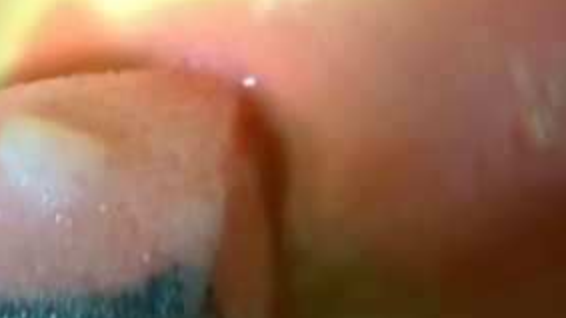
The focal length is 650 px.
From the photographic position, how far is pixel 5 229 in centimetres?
8.1

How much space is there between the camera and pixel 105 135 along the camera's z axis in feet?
0.28

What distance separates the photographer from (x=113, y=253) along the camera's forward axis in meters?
0.08

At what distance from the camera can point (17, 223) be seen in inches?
3.19

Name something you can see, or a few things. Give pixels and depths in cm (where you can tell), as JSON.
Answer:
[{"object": "plate", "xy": [485, 79]}, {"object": "pink-and-green sponge", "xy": [55, 269], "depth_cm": 7.9}]

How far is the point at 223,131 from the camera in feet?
0.28
